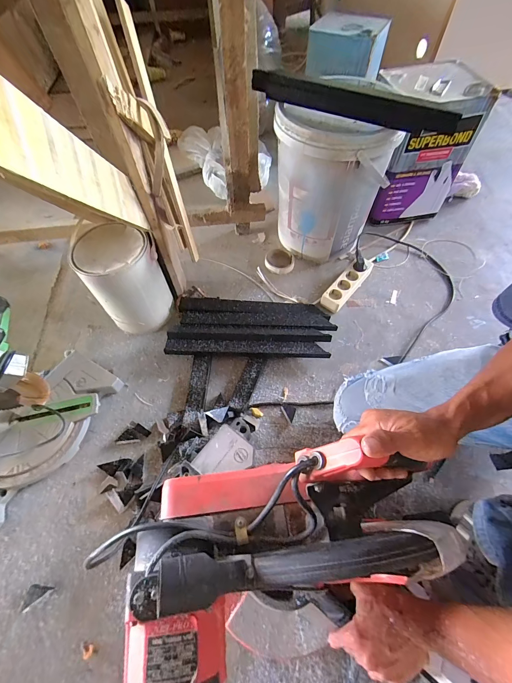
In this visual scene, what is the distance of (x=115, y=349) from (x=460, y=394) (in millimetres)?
750

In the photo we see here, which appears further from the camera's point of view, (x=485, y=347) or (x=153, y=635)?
(x=485, y=347)

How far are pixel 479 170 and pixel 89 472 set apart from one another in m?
1.54

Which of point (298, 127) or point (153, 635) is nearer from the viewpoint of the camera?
point (153, 635)

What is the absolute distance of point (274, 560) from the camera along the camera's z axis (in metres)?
0.29

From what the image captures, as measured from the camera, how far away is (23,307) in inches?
33.23

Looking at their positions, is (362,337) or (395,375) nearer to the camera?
(395,375)

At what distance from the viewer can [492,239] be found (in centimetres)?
93.2

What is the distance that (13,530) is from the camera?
1.907 feet

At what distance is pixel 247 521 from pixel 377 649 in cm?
23.0

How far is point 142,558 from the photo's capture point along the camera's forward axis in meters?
0.34

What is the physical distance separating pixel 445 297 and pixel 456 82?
0.53 m

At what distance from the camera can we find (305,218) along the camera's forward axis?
806 mm

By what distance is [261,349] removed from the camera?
29.22 inches

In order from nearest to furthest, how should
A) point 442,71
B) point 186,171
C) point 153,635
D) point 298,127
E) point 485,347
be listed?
point 153,635 → point 485,347 → point 298,127 → point 442,71 → point 186,171

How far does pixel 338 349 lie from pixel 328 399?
0.14 m

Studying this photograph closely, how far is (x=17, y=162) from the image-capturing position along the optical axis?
10.87 inches

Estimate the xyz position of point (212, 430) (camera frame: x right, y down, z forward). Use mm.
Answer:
(-97, 198, 663)

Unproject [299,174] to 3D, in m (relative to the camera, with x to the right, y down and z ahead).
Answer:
(0.101, -0.392, 0.698)

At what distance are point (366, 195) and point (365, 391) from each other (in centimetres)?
49.5

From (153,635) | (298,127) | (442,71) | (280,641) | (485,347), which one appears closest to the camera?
(153,635)

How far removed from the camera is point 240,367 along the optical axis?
763 mm

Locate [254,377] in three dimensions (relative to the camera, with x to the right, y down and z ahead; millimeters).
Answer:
(-5, 88, 722)
